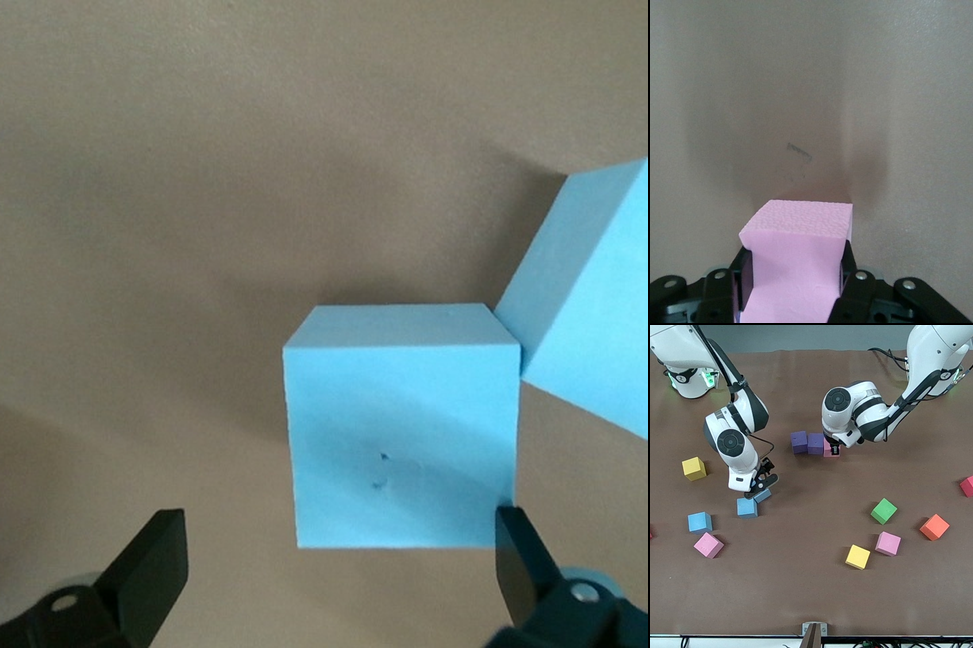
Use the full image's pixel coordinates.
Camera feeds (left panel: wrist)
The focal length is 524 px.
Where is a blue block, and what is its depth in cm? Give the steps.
Pixel: (402, 420)
Edge pixels: (288, 425), (516, 425)
Span in the image = 516 - 288 = 228 px
Actual span ≈ 6.1 cm
Depth = focal length × actual span / span in the image = 524 × 6.1 / 228 = 14.0 cm
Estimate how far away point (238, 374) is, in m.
0.202
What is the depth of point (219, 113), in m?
0.181
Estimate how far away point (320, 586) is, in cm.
22.0
